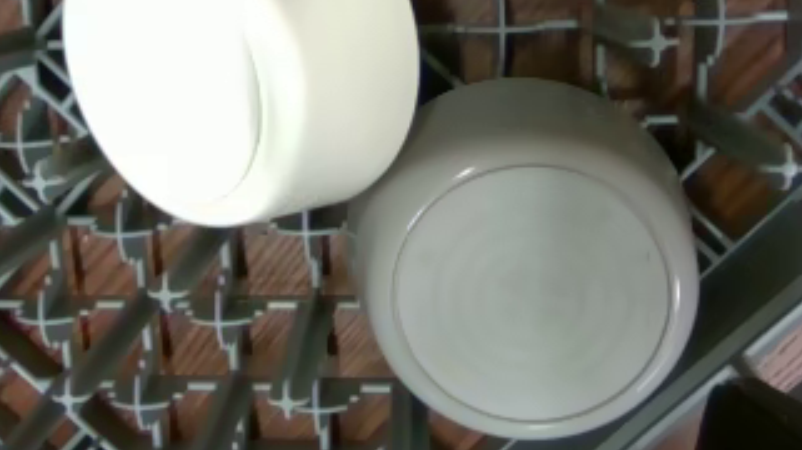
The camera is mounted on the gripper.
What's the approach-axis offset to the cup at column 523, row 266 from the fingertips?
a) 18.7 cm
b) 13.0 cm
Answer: b)
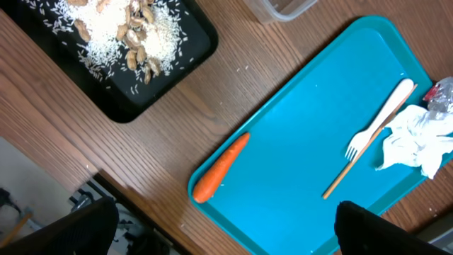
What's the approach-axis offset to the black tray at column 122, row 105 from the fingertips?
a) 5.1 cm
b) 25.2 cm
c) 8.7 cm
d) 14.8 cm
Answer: b)
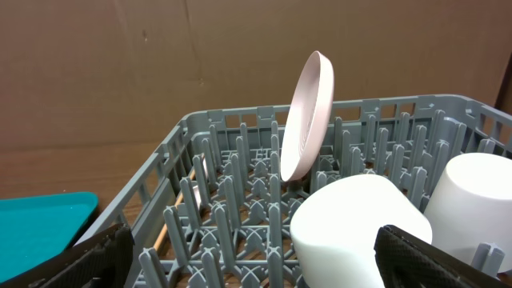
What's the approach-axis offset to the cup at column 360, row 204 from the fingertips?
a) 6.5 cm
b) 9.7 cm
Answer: b)
